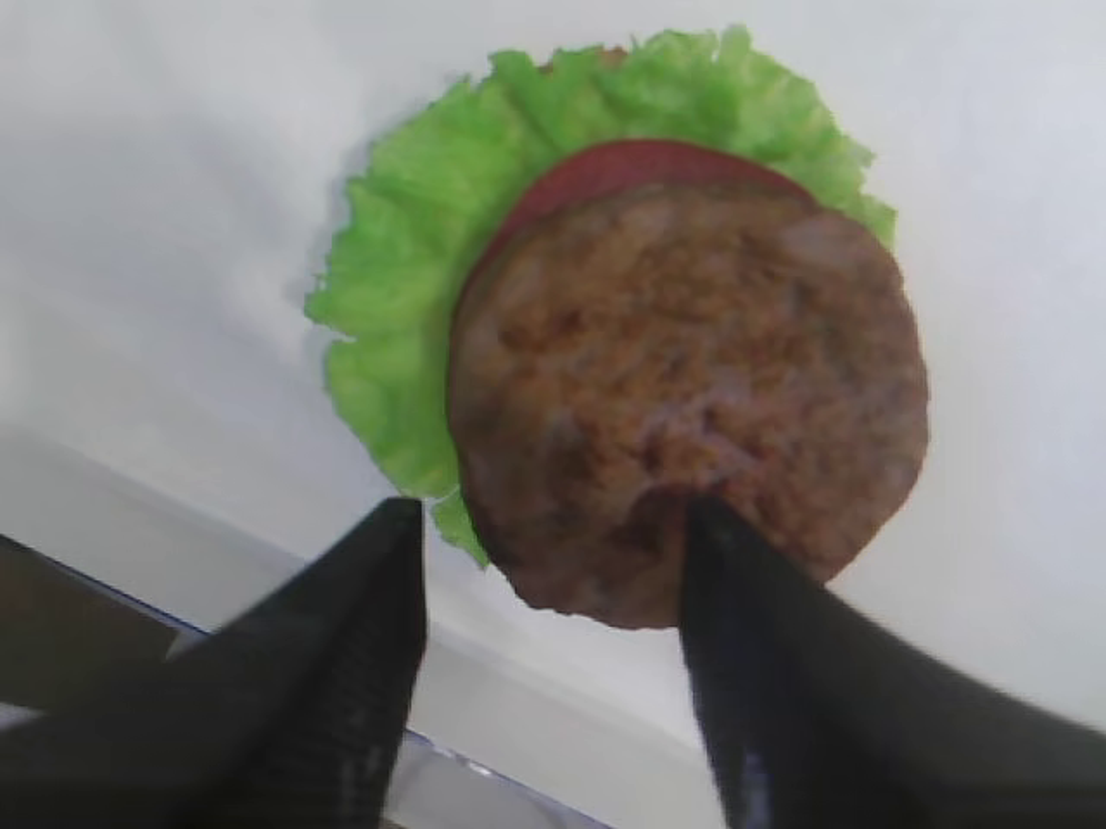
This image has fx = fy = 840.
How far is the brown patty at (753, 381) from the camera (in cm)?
15.5
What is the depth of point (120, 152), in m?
0.199
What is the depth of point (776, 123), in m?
0.161
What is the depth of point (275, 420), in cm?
21.1
